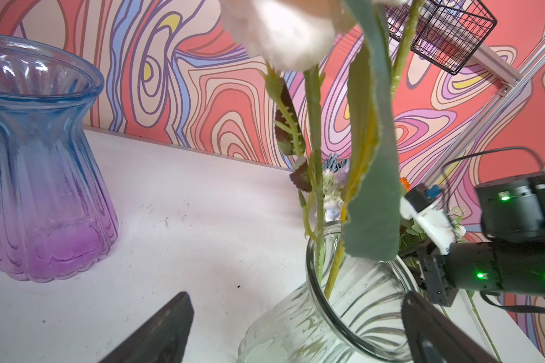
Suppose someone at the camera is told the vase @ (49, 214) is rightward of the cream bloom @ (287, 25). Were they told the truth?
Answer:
No
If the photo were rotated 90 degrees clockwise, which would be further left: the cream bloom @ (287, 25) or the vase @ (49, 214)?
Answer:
The vase
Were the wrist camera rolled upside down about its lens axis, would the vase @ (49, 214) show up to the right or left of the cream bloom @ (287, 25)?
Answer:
Right
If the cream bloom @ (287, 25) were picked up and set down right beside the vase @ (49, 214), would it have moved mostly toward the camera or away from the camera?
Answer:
Away from the camera
